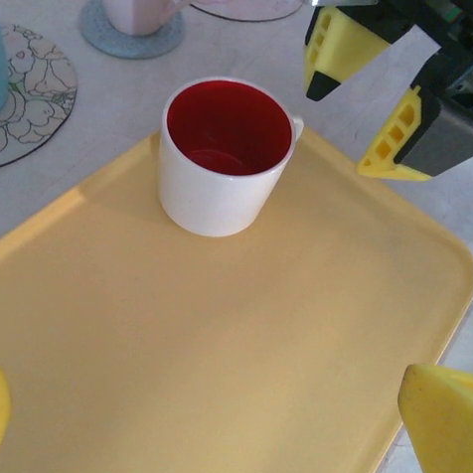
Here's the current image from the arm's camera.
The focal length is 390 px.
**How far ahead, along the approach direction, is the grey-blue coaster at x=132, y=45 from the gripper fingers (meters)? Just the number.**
0.353

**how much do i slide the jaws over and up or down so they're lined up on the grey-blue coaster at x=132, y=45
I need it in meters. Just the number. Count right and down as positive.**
[-0.066, -0.077]

